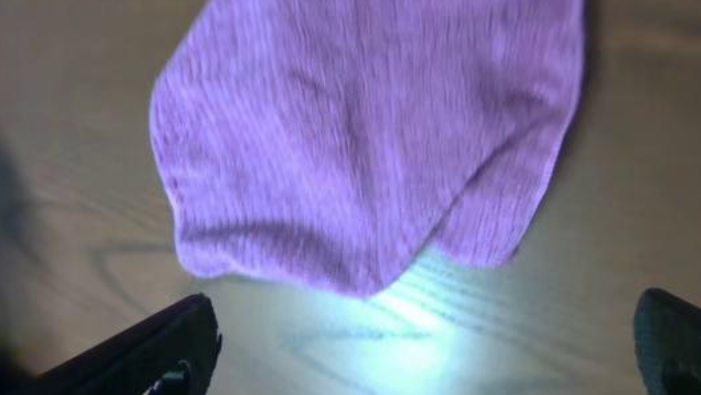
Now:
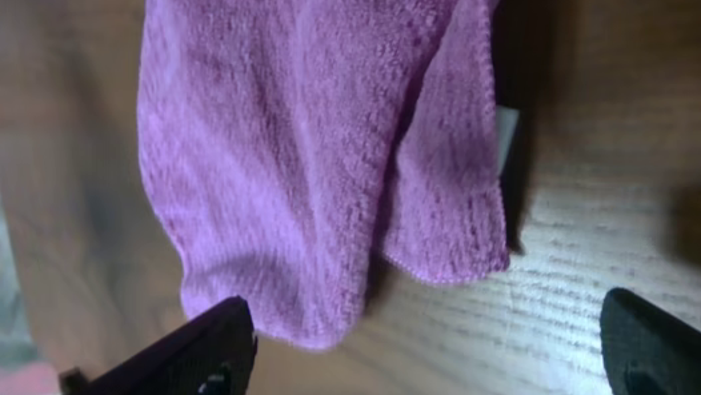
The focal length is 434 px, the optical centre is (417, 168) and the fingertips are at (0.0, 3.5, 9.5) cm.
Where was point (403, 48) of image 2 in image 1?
[494, 139]
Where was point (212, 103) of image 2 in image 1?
[301, 112]
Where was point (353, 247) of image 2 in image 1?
[420, 239]
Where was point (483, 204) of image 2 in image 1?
[517, 230]
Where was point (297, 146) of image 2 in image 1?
[371, 161]
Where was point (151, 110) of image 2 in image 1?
[186, 83]
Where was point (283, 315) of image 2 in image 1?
[331, 274]
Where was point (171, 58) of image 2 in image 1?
[242, 53]
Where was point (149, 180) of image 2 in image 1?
[161, 142]
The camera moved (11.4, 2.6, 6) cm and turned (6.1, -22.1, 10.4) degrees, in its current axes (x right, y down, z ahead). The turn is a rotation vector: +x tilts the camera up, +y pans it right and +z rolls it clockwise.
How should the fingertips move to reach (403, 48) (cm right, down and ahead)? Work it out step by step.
Same point in image 1: (494, 139)
Lens distortion: small
With the camera's turn undone = (494, 139) rotated by (-6.1, 22.1, -10.4) degrees = (685, 152)
Disparity in x = 685 - 403 = 282 px
Pixels from centre = 685 - 417 = 268 px
Depth = (focal length × move right - pixels from centre × move ahead) / disparity = (434 × 11.4 - 268 × 6) / 282 = (4947.6 - 1608) / 282 = 3339.6 / 282 = 11.8 cm
Right of the camera = (x - centre x) × depth / focal length = (403 - 417) × 11.8 / 434 = -0.4 cm
Down from the camera = (y - centre y) × depth / focal length = (48 - 168) × 11.8 / 434 = -3.3 cm
Offset = (right, down, depth) - fingertips = (-0.4, -3.3, 11.8) - (0.0, 3.5, 9.5) = (-0.4, -6.8, 2.3) cm
Would the fingertips close on that exact spot? no
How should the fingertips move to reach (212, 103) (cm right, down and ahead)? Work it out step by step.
Same point in image 1: (301, 112)
Lens distortion: small
With the camera's turn undone = (301, 112) rotated by (-6.1, 22.1, -10.4) degrees = (467, 166)
Disparity in x = 467 - 212 = 255 px
Pixels from centre = 467 - 417 = 50 px
Depth = (focal length × move right - pixels from centre × move ahead) / disparity = (434 × 11.4 - 50 × 6) / 255 = (4947.6 - 300) / 255 = 4647.6 / 255 = 18.2 cm
Right of the camera = (x - centre x) × depth / focal length = (212 - 417) × 18.2 / 434 = -8.6 cm
Down from the camera = (y - centre y) × depth / focal length = (103 - 168) × 18.2 / 434 = -2.7 cm
Offset = (right, down, depth) - fingertips = (-8.6, -2.7, 18.2) - (0.0, 3.5, 9.5) = (-8.6, -6.2, 8.7) cm
Would the fingertips close on that exact spot? no
